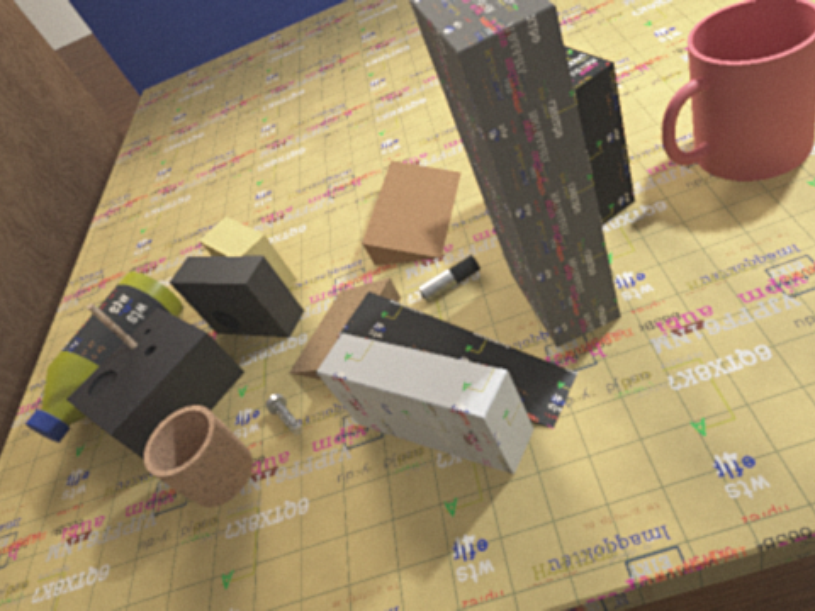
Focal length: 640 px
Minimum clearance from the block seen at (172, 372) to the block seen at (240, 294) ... 1.8 cm
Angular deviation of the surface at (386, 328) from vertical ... 72 degrees
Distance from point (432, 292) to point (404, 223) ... 9.1 cm
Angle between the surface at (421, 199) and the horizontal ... 24 degrees
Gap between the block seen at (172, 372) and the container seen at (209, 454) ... 3.0 cm
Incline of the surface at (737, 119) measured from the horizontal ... 90 degrees
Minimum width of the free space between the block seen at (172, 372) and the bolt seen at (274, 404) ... 5.7 cm
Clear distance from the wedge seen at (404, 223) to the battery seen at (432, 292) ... 2.9 cm
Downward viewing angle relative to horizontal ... 42 degrees
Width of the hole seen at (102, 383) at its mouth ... 2.5 cm
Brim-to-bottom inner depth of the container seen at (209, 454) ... 4.7 cm
